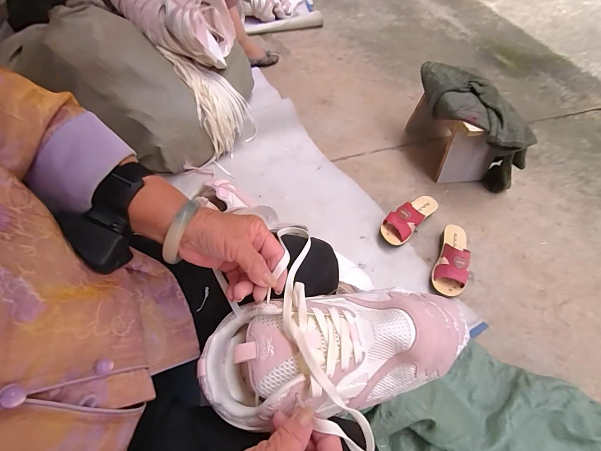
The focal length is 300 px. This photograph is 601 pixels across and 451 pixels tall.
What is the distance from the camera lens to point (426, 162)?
1057 millimetres

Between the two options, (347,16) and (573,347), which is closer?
(573,347)

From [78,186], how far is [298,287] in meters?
0.217

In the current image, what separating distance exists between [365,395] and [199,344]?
0.605 feet

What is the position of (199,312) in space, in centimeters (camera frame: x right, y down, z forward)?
(-11.5, 9.9, 34.7)

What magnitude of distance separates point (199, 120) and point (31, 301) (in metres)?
0.862

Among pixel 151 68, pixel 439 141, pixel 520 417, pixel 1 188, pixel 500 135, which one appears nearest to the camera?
pixel 1 188

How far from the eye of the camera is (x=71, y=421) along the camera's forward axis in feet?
0.589

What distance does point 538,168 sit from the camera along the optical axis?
108.2 cm

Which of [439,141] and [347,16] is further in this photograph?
[347,16]

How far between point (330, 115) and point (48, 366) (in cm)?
123.3

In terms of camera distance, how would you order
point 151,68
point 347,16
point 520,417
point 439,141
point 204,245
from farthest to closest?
point 347,16, point 439,141, point 151,68, point 520,417, point 204,245

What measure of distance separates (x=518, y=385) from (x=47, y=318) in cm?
80.6

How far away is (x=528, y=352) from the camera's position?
713 mm

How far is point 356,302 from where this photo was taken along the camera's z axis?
34.8cm

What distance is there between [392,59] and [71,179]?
160.3 centimetres

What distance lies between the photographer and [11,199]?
0.630 ft

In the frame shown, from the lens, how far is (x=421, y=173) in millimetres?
1047

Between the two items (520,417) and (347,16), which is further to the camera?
(347,16)

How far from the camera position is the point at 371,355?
303 millimetres

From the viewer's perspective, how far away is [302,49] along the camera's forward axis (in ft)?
5.022

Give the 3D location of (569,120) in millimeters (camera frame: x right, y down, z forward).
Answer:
(1118, -436, 1263)

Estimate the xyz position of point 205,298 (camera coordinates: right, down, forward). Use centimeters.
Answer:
(-10.8, 8.3, 34.6)
